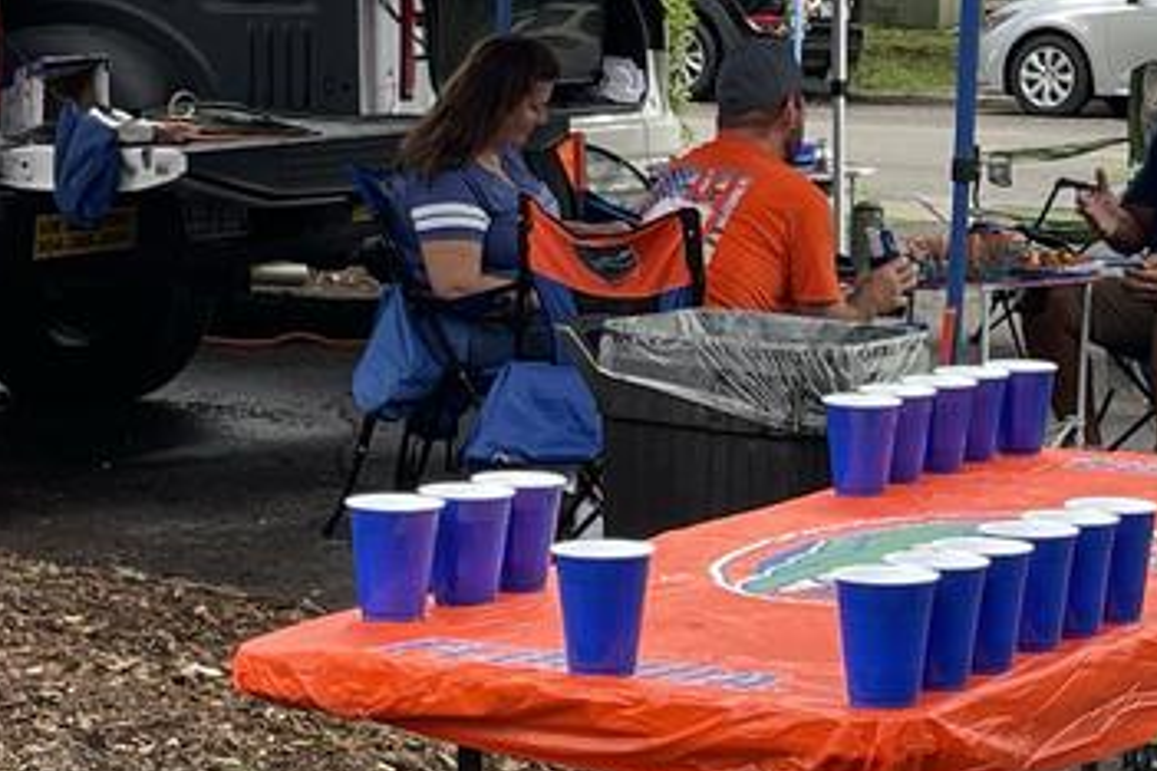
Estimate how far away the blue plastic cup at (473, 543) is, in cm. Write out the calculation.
Opposite edges: (471, 479), (471, 606)
Real size ~ 15.8 cm
Size in the image = 606 - 479 = 127 px
Focal length ~ 3280 px
Distance from the camera = focal length * real size / size in the image = 3280 * 15.8 / 127 = 408.1 cm
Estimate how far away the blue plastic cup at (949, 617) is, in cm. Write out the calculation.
Opposite edges: (946, 542), (961, 689)
Real size ~ 16.9 cm
Size in the image = sqrt((961 - 946)**2 + (689 - 542)**2) = 148 px
Distance from the camera = focal length * real size / size in the image = 3280 * 16.9 / 148 = 374.5 cm
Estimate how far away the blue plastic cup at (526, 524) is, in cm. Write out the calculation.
Opposite edges: (520, 470), (520, 594)
Real size ~ 15.8 cm
Size in the image = 594 - 470 = 124 px
Distance from the camera = focal length * real size / size in the image = 3280 * 15.8 / 124 = 417.9 cm
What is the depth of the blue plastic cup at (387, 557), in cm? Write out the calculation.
Opposite edges: (392, 492), (392, 623)
Real size ~ 15.9 cm
Size in the image = 623 - 492 = 131 px
Distance from the camera = focal length * real size / size in the image = 3280 * 15.9 / 131 = 398.1 cm
